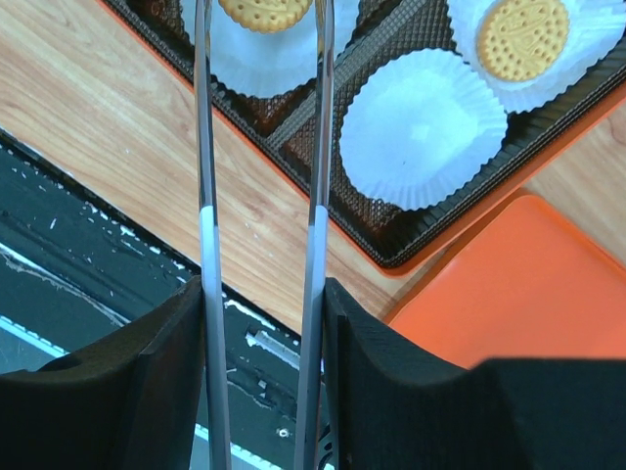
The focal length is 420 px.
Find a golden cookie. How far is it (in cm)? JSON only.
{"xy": [523, 31], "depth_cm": 23.5}
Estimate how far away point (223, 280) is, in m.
0.309
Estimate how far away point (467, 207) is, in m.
0.242
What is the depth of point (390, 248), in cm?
26.0
